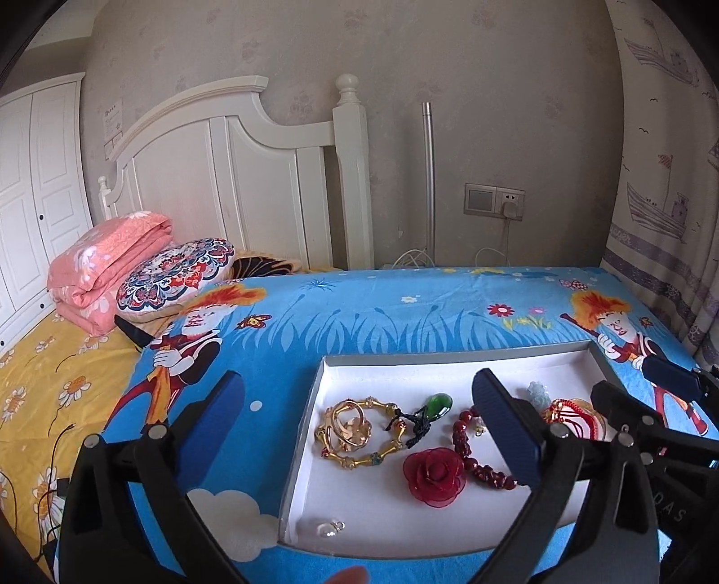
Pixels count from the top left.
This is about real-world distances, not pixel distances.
Point [203, 320] lies at a distance from point [545, 120] of about 91.0 cm.
Measured from the camera, point [419, 499] is 14.7 cm away.
Measured from the camera, point [321, 162] is 70.5 cm away.
From the lens, point [363, 157] is about 66.4 cm away.
In camera coordinates, point [215, 114] has a depth of 68.1 cm.
Point [215, 114] and point [321, 162] are 43.3 cm apart.
Point [545, 120] is at a depth of 51.4 cm.
Point [203, 320] appears at a camera distance of 35.5 cm.
